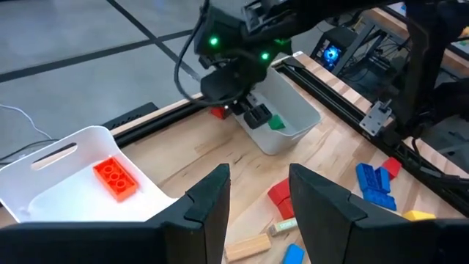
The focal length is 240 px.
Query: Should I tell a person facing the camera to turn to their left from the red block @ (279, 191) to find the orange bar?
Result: no
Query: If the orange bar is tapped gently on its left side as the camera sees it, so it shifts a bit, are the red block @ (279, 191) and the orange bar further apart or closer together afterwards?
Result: closer together
